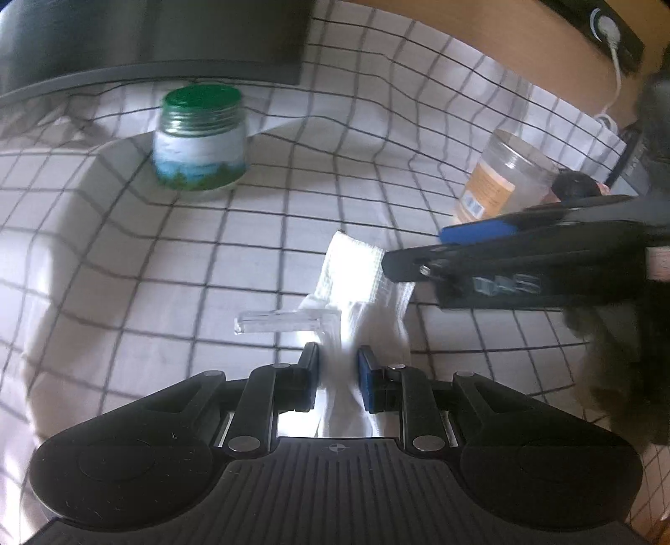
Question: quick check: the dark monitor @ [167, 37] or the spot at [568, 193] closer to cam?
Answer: the dark monitor @ [167, 37]

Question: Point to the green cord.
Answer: not in this picture

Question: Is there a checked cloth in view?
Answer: yes

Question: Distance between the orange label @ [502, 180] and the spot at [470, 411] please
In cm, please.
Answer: roughly 22.3 centimeters

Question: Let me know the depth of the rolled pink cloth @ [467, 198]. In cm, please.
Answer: rolled pink cloth not found

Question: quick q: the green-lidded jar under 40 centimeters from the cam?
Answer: yes

